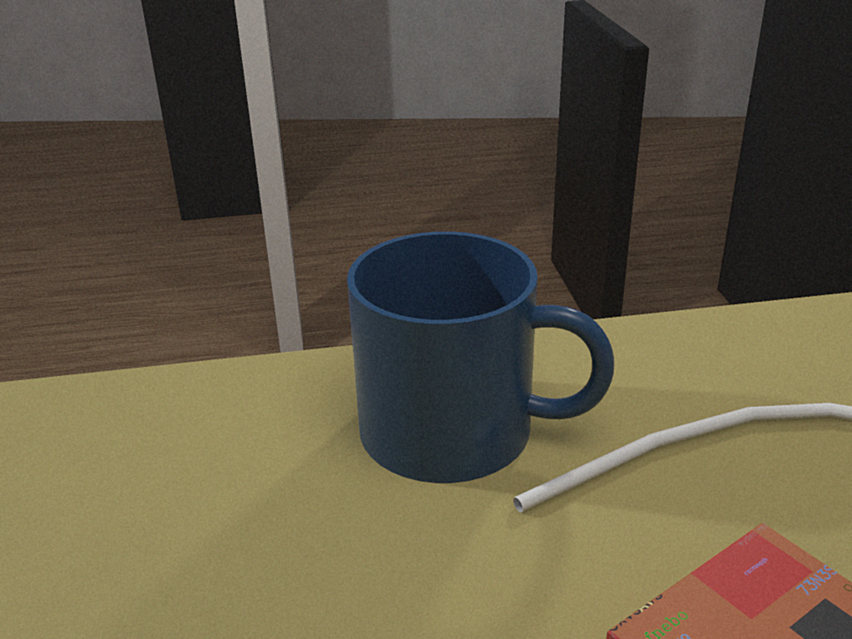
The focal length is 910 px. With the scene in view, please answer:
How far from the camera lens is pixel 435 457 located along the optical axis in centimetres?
40.3

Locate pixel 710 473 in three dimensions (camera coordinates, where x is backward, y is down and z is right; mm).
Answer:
(-412, 70, 129)

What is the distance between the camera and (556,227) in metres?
2.076

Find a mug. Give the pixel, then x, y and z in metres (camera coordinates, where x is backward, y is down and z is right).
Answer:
(458, 368), at (-0.378, 0.020, 0.013)

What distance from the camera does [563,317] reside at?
391 millimetres

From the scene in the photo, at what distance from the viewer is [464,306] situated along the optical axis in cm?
45.4

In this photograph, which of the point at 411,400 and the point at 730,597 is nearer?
the point at 730,597

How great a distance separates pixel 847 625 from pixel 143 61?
302.5 cm

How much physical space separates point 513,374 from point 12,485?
0.236 meters

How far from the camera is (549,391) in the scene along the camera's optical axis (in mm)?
469

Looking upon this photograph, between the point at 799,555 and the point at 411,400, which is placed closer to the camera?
the point at 799,555

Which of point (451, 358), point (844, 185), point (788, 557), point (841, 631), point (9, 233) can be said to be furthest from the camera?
point (9, 233)

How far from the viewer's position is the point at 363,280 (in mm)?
419

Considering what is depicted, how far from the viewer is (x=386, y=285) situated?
0.438 meters

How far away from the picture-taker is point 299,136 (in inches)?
114.50

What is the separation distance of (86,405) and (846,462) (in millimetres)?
372

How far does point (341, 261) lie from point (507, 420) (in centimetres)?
179.7

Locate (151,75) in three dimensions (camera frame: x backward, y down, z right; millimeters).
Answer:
(-2995, -806, -905)
